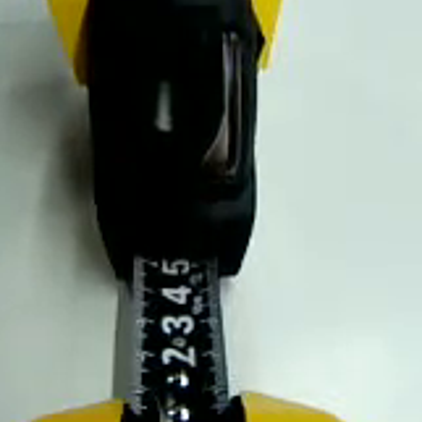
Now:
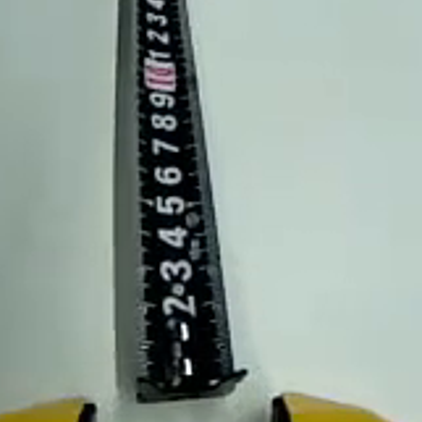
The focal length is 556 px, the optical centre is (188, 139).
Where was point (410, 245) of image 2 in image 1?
out of view
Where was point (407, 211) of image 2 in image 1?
out of view
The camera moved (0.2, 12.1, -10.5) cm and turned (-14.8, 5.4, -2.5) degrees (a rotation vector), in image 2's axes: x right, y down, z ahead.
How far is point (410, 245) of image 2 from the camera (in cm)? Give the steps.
Match in image 1: out of view, so can't triangulate
Estimated depth ~ 16.7 cm
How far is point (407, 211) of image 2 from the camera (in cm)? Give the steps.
Match in image 1: out of view, so can't triangulate
Estimated depth ~ 17.4 cm
